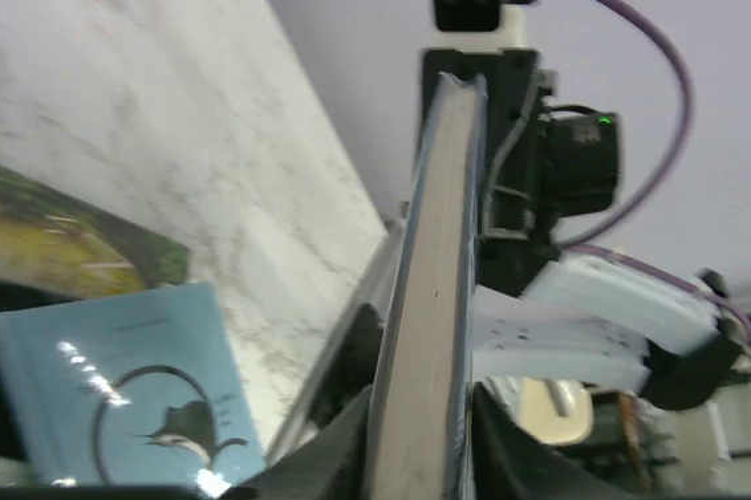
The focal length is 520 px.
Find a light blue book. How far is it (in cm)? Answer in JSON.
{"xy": [124, 390], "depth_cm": 30.3}
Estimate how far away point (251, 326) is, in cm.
49.7
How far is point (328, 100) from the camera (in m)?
0.73
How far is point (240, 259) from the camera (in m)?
0.50
